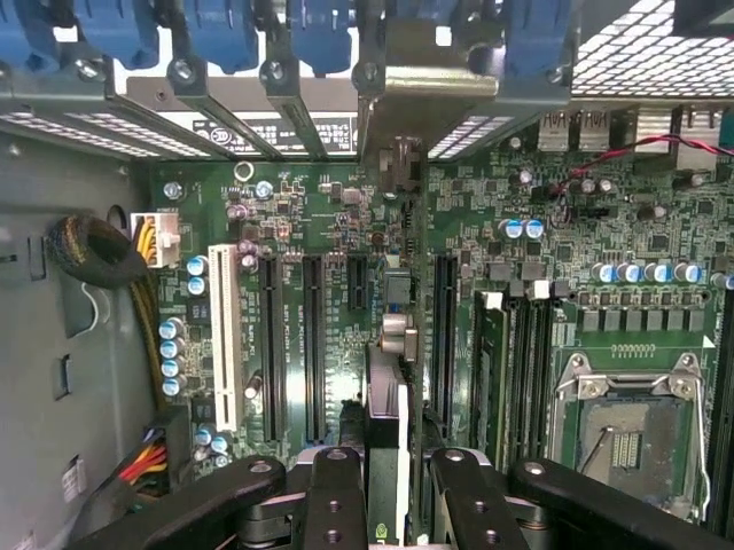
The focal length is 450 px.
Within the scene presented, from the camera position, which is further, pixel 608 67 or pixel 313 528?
pixel 608 67

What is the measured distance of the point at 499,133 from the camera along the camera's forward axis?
0.444ft

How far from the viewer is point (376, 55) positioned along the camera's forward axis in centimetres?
9.5

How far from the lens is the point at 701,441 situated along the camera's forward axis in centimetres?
22.2

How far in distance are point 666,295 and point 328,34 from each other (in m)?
0.208

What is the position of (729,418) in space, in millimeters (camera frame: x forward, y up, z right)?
(223, -69, 182)

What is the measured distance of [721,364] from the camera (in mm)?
220

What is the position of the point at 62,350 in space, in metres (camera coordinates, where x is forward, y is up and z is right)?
(0.157, -0.025, -0.107)

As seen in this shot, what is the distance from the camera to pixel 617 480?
229 mm

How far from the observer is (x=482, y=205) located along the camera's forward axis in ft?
0.691

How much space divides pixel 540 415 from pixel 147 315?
7.65 inches

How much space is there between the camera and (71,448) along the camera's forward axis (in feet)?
0.530

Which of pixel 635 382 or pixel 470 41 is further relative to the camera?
pixel 635 382

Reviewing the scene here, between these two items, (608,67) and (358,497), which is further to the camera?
(608,67)

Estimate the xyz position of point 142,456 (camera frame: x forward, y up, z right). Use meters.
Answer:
(0.187, -0.074, -0.093)

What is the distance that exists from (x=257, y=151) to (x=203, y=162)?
0.035 m

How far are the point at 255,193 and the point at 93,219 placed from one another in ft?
0.225

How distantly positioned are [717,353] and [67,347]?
0.950ft

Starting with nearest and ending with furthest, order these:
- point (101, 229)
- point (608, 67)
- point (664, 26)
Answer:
1. point (664, 26)
2. point (608, 67)
3. point (101, 229)

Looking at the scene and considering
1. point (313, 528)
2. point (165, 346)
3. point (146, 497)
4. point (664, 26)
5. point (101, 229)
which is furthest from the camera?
point (165, 346)

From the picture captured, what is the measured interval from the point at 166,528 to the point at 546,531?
0.076m

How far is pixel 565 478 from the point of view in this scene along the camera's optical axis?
98 mm

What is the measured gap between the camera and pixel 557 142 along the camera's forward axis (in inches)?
7.57
